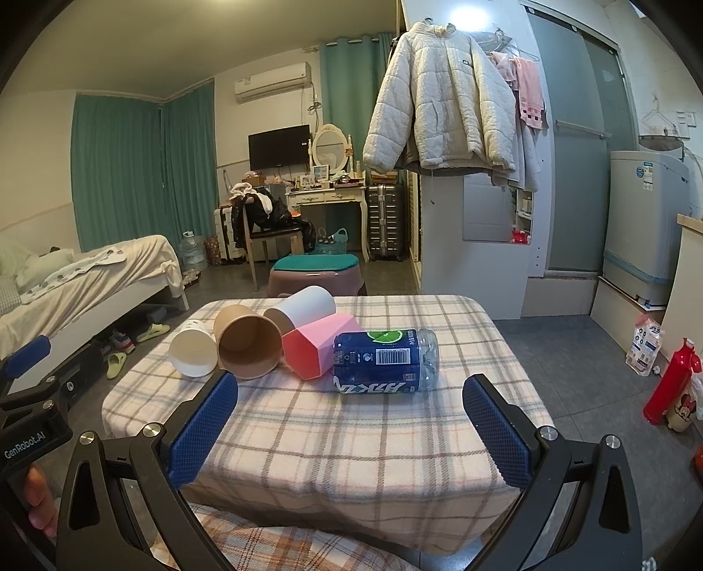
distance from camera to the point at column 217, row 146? approximately 2.69 m
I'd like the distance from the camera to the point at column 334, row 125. approximately 2.35 m
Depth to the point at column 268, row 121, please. approximately 2.48 m
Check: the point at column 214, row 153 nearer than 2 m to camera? no
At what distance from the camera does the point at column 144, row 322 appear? approximately 1.52 m
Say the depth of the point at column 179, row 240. approximately 3.28 m
